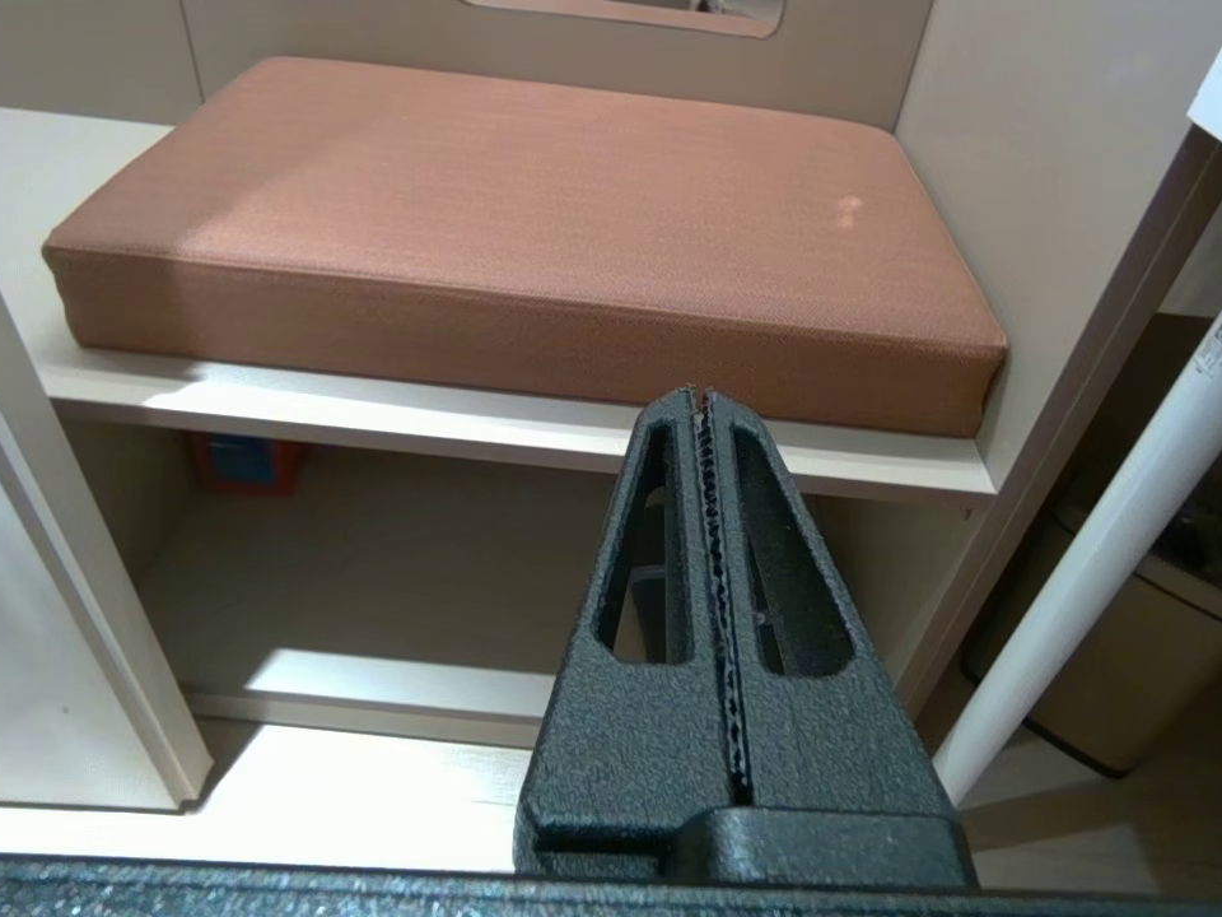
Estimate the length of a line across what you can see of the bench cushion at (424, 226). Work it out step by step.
True size ≈ 66.2 cm
Edge pixels: (94, 192), (977, 283)
Size in pixels = √((977 − 94)² + (283 − 192)²) = 888 px
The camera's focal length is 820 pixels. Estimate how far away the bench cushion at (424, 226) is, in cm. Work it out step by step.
Depth = focal length × true size / size in pixels = 820 × 66.2 / 888 = 61.1 cm
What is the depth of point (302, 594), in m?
0.89
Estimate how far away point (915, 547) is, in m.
0.72
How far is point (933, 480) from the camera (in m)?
0.59
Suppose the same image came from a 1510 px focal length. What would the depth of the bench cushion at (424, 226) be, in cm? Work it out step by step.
Depth = focal length × true size / size in pixels = 1510 × 66.2 / 888 = 112.6 cm
